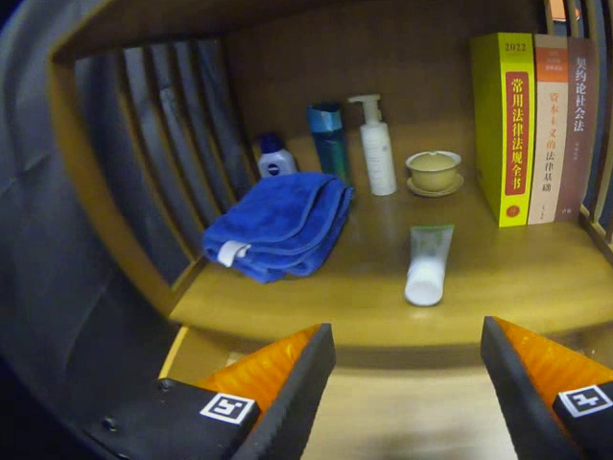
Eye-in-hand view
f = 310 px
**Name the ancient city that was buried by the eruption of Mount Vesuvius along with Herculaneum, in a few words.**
Pompeii

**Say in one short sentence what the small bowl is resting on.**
The small bowl is on a saucer.

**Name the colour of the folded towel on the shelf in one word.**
Blue

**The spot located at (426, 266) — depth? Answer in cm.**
approx. 29.7 cm

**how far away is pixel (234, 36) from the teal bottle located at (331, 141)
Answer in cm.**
approx. 30.0 cm

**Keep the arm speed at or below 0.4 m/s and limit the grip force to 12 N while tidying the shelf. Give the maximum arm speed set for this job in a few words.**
0.4 m/s

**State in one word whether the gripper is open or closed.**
Open

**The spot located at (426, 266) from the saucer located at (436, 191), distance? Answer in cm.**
approx. 20.8 cm

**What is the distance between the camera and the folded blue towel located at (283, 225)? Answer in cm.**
approx. 39.0 cm

